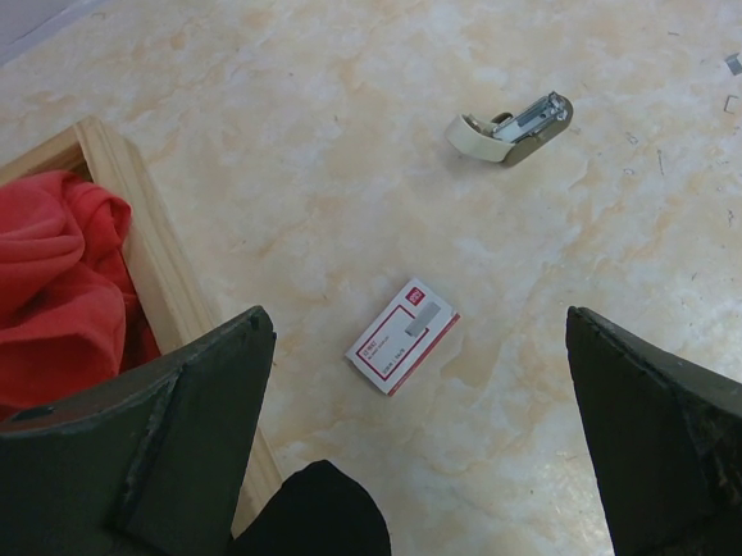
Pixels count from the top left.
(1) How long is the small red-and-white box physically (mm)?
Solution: A ruler laid along the small red-and-white box would read about 67 millimeters.
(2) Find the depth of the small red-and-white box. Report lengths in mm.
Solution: The camera sees the small red-and-white box at a depth of 319 millimeters.
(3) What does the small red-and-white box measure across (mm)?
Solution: The span of the small red-and-white box from edge to edge is 39 millimeters.
